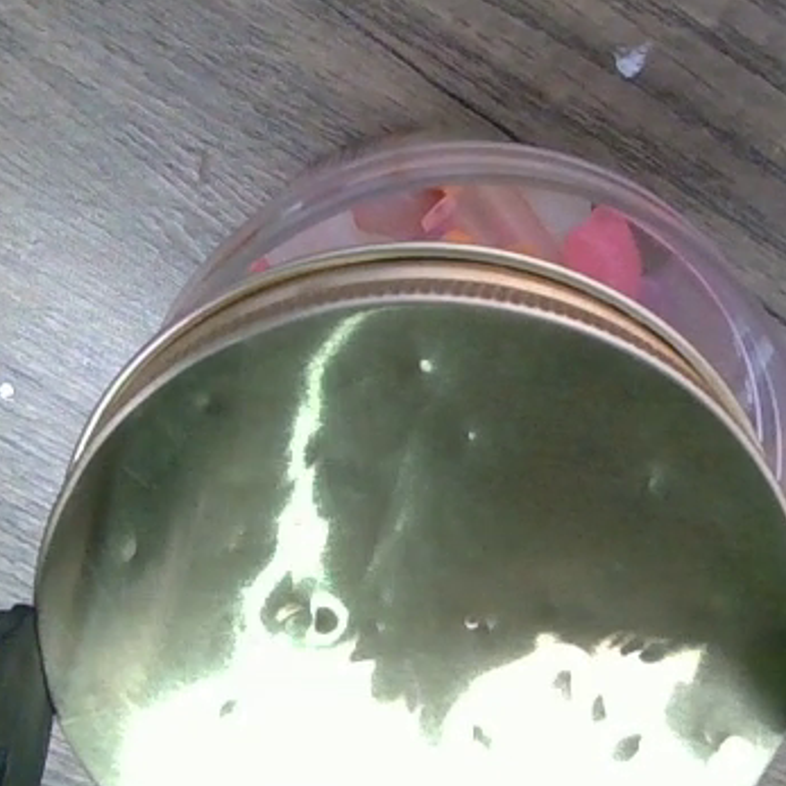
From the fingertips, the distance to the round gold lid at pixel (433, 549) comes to 1.6 centimetres.
